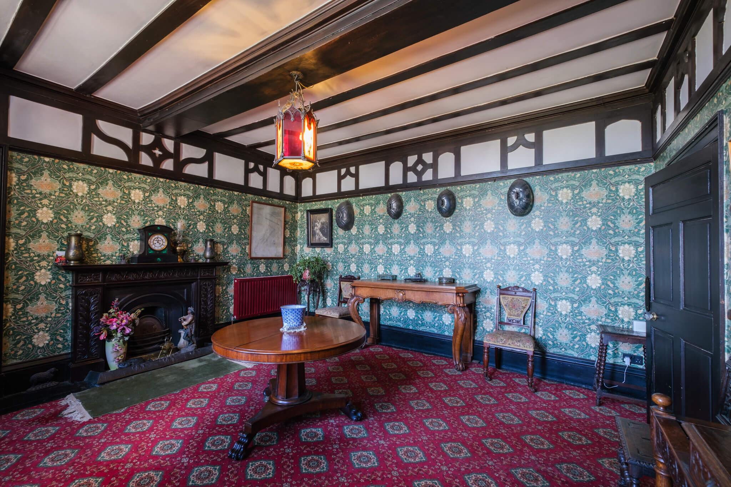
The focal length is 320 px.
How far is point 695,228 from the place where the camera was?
199 centimetres

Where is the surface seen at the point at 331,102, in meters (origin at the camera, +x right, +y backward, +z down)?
(-0.40, -3.68, -1.64)

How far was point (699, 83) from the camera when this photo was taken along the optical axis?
2.09 metres

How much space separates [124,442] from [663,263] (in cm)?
425

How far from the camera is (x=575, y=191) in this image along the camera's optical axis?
370 centimetres

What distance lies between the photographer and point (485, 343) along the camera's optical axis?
142 inches

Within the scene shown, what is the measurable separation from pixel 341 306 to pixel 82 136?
4.02m

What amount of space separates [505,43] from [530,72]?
2.11 feet

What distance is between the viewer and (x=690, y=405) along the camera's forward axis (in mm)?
1982

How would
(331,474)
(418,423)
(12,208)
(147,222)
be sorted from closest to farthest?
(331,474), (418,423), (12,208), (147,222)

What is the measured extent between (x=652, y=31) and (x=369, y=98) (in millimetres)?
2489

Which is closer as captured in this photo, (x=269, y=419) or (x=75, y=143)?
(x=269, y=419)

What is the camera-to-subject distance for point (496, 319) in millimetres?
4004

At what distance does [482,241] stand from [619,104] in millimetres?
2095

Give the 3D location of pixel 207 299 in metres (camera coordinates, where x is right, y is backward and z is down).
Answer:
(-2.30, -4.60, 0.82)

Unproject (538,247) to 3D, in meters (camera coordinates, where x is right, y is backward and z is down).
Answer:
(2.14, -3.90, 0.05)

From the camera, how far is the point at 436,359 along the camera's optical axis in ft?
14.3

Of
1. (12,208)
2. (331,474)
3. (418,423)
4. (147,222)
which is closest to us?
(331,474)

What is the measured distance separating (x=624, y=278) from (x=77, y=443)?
16.9 feet

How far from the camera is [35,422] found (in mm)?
2637

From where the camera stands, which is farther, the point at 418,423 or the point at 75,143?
the point at 75,143

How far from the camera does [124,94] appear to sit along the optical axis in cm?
358

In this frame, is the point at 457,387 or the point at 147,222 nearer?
the point at 457,387
